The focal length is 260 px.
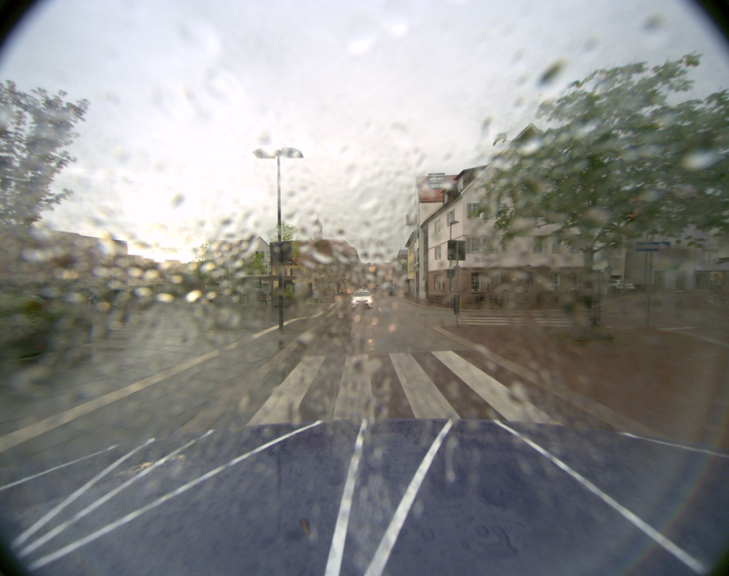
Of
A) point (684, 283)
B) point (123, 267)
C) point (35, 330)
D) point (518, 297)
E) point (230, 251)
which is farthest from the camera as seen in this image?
point (230, 251)

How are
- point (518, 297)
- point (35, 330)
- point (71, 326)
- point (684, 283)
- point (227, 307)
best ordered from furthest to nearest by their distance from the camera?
point (684, 283), point (227, 307), point (518, 297), point (71, 326), point (35, 330)

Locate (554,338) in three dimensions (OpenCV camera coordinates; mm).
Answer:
(5796, 1470, 7887)

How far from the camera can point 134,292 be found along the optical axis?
137ft

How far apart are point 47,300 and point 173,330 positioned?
4341cm

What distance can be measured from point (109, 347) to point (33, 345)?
5.87 feet

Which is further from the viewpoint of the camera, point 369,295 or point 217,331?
point 369,295

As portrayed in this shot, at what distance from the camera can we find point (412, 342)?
828 centimetres

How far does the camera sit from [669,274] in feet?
112

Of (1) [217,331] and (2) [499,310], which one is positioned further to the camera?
(2) [499,310]

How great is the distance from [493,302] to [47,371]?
21.0 m

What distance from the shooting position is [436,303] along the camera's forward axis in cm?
2544

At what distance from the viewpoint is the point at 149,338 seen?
28.7 ft

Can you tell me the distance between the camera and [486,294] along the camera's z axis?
64.0 ft

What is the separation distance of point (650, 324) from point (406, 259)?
170 ft

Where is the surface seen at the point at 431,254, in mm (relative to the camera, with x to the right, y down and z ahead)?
(6929, -3890, 27307)

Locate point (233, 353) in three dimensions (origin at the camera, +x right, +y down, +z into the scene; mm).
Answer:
(-3491, 1637, 6755)

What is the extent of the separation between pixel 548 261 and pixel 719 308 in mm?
10086

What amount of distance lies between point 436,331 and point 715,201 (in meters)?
7.12

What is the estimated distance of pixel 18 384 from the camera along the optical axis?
14.4ft

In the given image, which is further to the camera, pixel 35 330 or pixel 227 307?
pixel 227 307

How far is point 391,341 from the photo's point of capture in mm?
8527

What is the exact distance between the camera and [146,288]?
143ft
